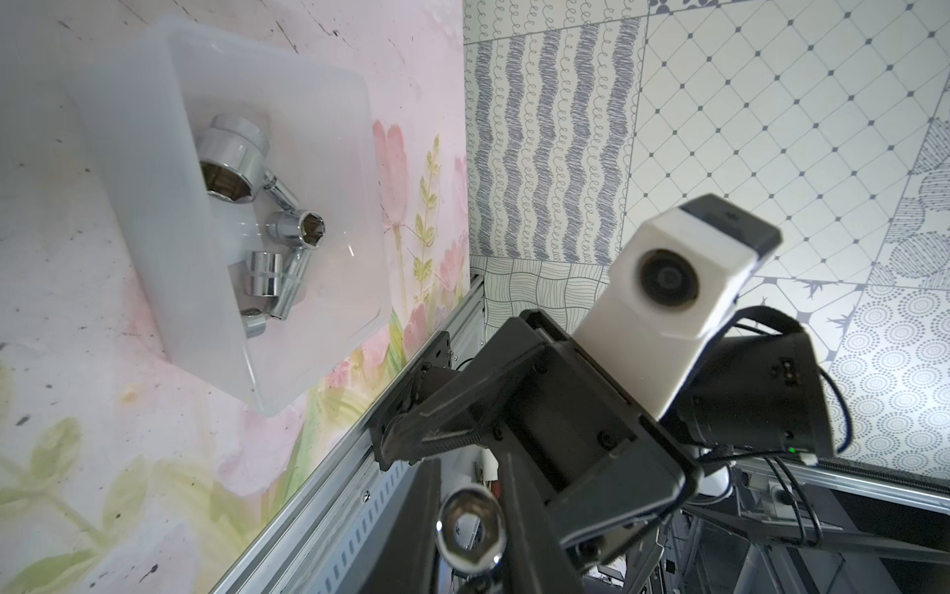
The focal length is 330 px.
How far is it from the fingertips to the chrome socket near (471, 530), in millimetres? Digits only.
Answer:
28
